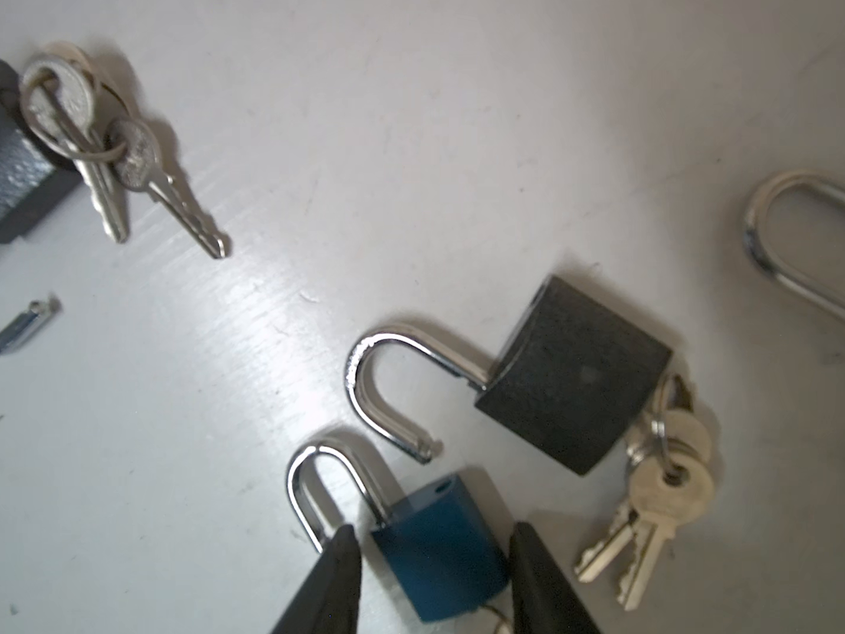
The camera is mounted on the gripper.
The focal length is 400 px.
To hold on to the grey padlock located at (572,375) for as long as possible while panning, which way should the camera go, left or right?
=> right
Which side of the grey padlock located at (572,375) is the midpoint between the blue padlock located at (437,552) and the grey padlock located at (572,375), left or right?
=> left
